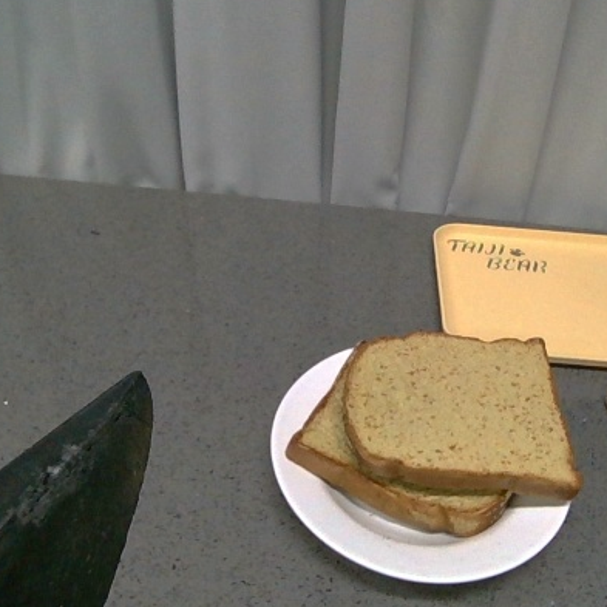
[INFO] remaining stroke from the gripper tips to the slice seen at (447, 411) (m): 0.216
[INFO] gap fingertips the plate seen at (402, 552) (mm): 286
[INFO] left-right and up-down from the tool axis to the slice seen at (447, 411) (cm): right by 5.2, down by 19.7
